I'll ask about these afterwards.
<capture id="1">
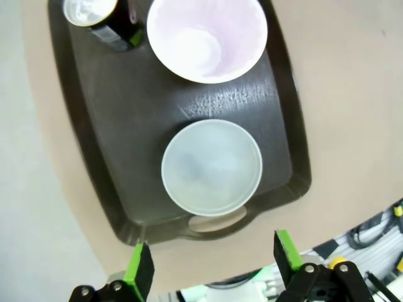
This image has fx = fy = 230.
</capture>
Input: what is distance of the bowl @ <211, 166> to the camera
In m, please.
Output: 0.284 meters.
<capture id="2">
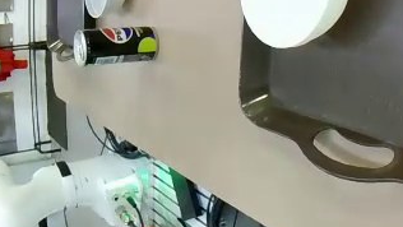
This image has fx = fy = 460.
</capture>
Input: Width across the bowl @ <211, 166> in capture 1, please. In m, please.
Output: 0.113 meters.
